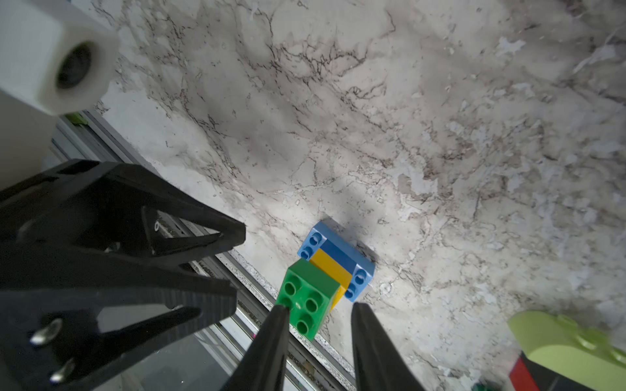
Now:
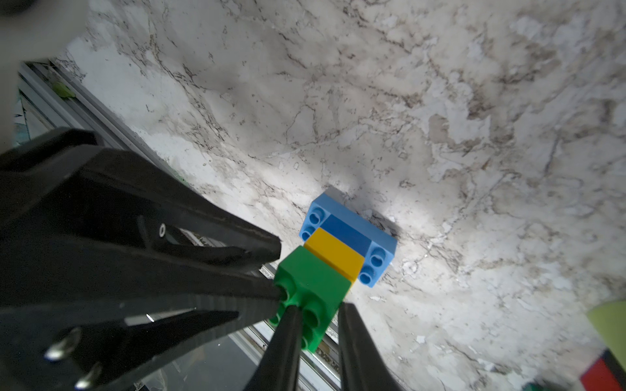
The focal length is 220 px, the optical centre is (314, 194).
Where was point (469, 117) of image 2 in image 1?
[424, 178]
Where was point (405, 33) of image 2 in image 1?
[382, 119]
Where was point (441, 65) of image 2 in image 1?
[405, 142]
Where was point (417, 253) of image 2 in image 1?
[391, 275]
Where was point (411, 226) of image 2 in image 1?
[386, 254]
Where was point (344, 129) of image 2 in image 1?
[338, 177]
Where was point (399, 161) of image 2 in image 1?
[377, 204]
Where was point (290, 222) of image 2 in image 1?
[288, 248]
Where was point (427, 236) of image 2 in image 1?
[398, 262]
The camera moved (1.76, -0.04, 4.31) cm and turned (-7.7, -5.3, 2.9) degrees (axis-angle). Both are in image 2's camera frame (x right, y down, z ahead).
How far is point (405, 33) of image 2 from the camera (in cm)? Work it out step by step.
Same point in image 1: (382, 119)
Lens distortion: small, but non-square pixels can throw off triangulation
Estimated depth: about 12.0 cm
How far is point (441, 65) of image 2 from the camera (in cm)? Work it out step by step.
Same point in image 1: (405, 142)
Lens distortion: small, but non-square pixels can throw off triangulation
Estimated depth: about 11.7 cm
